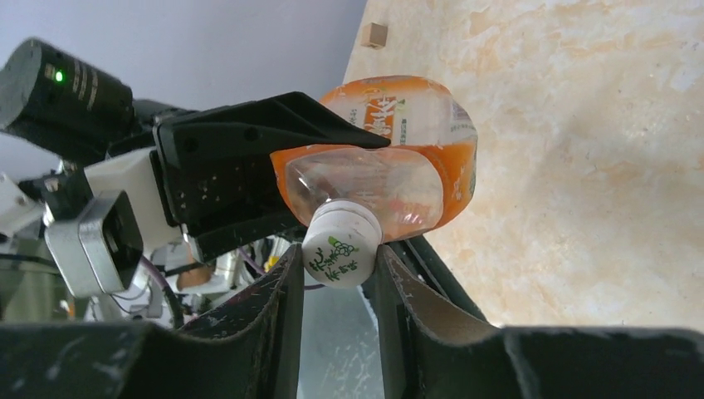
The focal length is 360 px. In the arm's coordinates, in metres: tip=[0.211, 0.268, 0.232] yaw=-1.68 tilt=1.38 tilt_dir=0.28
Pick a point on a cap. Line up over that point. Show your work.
Cap: at (343, 236)
Where the gripper would land: (625, 271)
Error right in the image ≈ 0.015 m (as if seen from straight overhead; perspective puts the point's pixel left of the landing spot)
Error up in the image ≈ 0.004 m
Image right, in the arm's axes = (cos(yaw), sin(yaw)) = (cos(-1.68), sin(-1.68)) = (-0.109, -0.994)
Image up, in the arm's axes = (-sin(yaw), cos(yaw)) = (0.994, -0.109)
Move = error right × image right + error up × image up = 0.015 × (-0.109, -0.994) + 0.004 × (0.994, -0.109) = (0.002, -0.015) m
Goal = tip + move = (0.211, 0.268) + (0.002, -0.015) = (0.213, 0.253) m
Length of the move = √(0.002² + (-0.015)²) = 0.015 m
Lined up already (within 0.02 m)? 0.015 < 0.02, so yes
